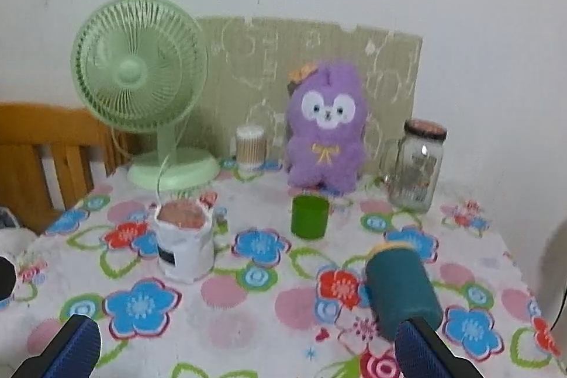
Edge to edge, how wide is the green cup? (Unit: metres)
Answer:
approx. 0.048 m
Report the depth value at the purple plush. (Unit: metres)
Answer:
approx. 0.573 m
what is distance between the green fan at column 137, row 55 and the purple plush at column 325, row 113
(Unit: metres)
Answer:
approx. 0.314 m
